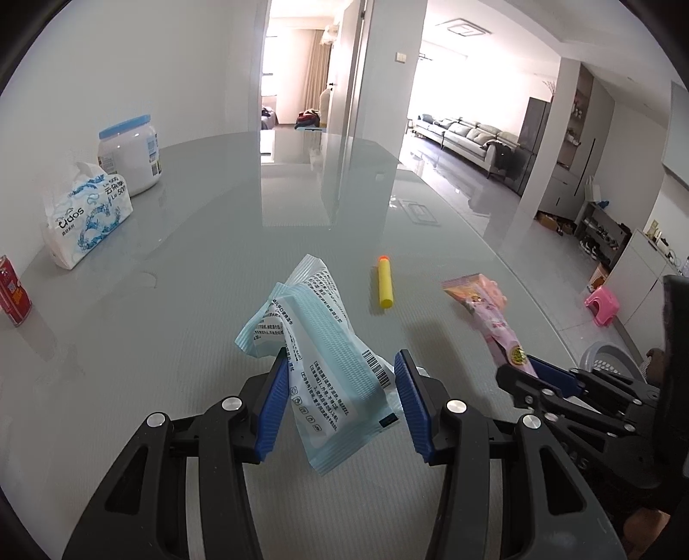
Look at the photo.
**Question:** Say the depth of the surface at (499, 162). Use meters.
**Answer:** 3.487

**Question:** i need the depth for the surface at (267, 195)
Use meters.
**Answer:** 0.407

**Question:** How far is the surface at (484, 352) from where the picture was taken, in meters?
**Answer:** 0.223

**Question:** distance camera the surface at (312, 120)
Use meters.
**Answer:** 3.294

